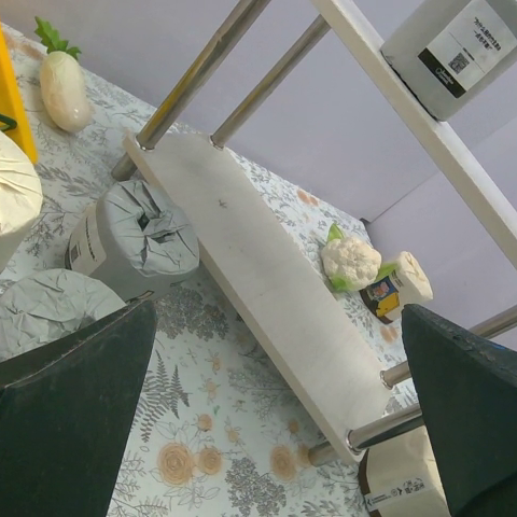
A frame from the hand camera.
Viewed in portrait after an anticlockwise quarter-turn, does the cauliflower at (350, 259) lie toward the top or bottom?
top
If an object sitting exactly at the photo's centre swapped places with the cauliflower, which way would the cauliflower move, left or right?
left
